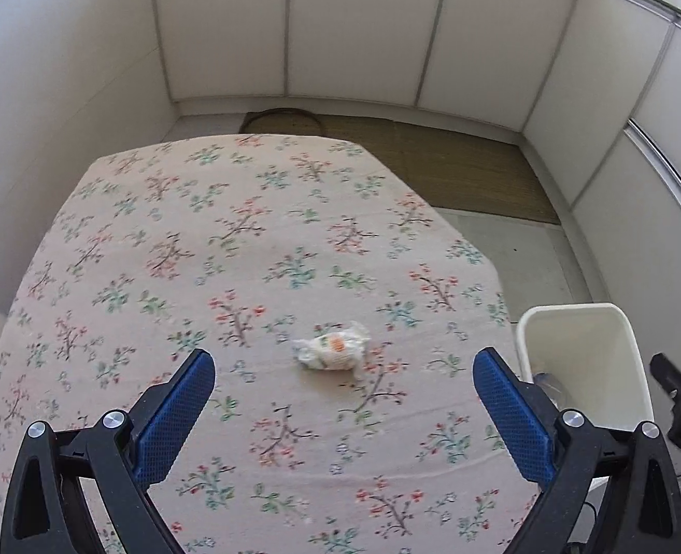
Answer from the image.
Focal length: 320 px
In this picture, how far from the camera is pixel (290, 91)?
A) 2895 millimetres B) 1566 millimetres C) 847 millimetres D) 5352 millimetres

C

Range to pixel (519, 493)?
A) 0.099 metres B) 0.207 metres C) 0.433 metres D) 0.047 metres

B

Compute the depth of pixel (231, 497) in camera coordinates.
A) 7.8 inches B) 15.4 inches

A

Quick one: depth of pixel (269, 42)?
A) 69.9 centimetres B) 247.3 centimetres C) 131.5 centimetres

A

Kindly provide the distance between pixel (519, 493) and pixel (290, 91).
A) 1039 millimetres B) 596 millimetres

A

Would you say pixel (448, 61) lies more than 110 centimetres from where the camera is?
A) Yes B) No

B

